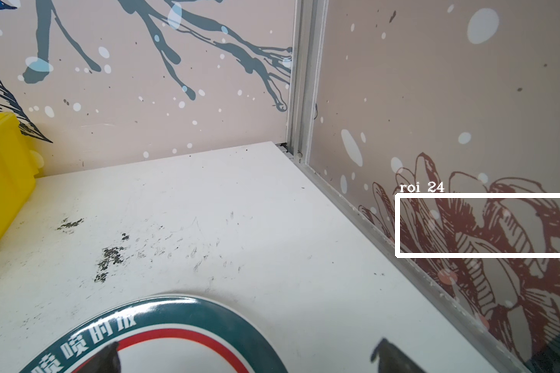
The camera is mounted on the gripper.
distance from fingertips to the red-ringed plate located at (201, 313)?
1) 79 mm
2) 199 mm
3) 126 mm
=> 3
